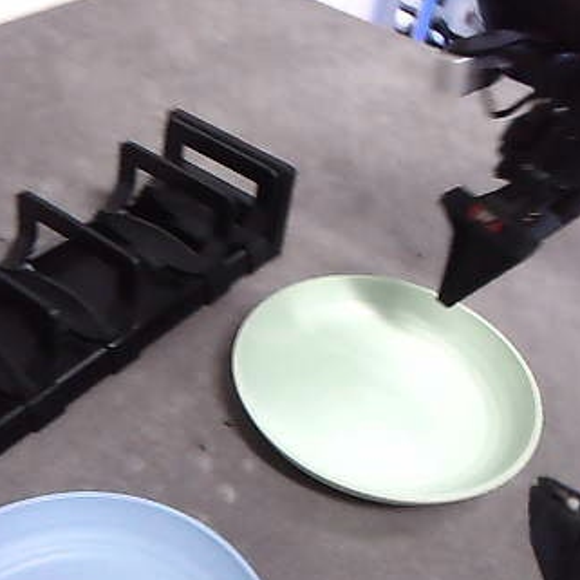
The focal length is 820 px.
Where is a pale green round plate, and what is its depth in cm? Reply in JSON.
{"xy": [389, 392], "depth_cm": 54.6}
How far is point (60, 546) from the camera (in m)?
0.427
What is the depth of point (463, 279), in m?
0.543
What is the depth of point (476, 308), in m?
0.627
